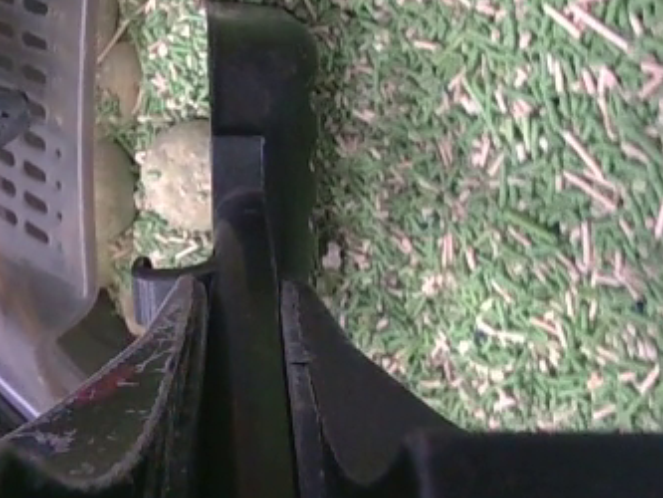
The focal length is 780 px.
(1) Can you tell how far point <174, 381> is from the camera (metres)? Roughly is fine.
Solution: About 0.10 meters
(2) Can you tell how far the scoop located at <257, 122> is from the camera (metres)? Roughly is fine.
Solution: About 0.17 meters
(3) Can you tell how far point <202, 495> is from the camera (metres)? Roughly is fine.
Solution: About 0.10 meters
